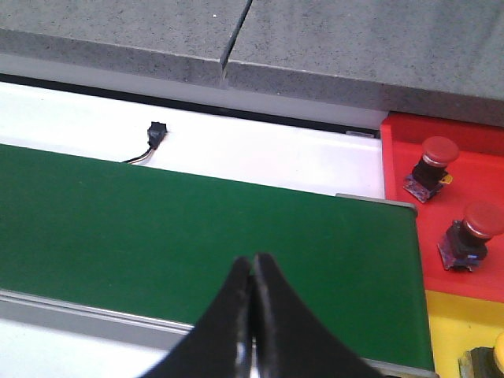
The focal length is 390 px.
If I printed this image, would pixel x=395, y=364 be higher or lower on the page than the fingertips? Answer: In the image, pixel x=395, y=364 appears lower than the fingertips.
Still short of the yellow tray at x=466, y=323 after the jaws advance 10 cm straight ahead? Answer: yes
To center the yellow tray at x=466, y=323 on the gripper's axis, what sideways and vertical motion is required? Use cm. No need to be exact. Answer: The alignment correction needed for the yellow tray at x=466, y=323 in the gripper's frame is 20 cm to the right and 19 cm down.
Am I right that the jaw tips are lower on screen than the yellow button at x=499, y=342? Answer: No.
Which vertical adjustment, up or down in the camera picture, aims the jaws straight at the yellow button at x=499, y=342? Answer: The gripper, to aim squarely at the yellow button at x=499, y=342, must move in the image down.
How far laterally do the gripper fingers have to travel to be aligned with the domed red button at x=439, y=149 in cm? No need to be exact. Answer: With respect to the gripper tips, the lateral displacement of the domed red button at x=439, y=149 is 20 cm to the right.
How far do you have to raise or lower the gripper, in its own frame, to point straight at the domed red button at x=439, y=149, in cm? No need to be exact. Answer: The gripper's vertical error to the domed red button at x=439, y=149, expressed in its own frame, is 4 cm down.
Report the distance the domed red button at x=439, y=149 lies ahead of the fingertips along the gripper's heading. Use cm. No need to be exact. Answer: In the gripper's forward direction, the gap from the tips to the domed red button at x=439, y=149 measures 30 cm.
